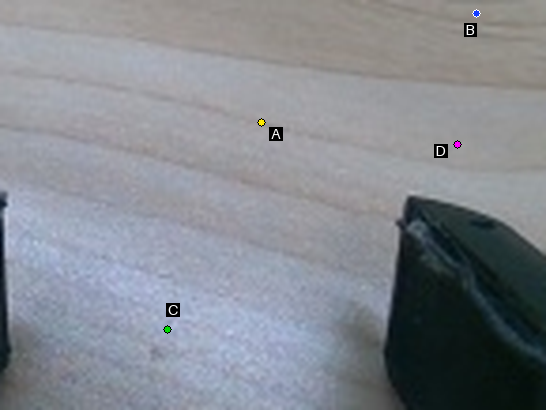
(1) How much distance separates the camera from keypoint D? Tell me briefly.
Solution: 132 millimeters or so.
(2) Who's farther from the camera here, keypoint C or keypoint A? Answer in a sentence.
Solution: I think keypoint A.
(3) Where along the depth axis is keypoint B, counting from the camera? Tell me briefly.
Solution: 148 millimeters or so.
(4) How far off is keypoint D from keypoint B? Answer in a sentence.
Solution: That's roughly 29 millimeters.
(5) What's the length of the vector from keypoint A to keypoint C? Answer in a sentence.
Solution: The distance is about 38 millimeters.
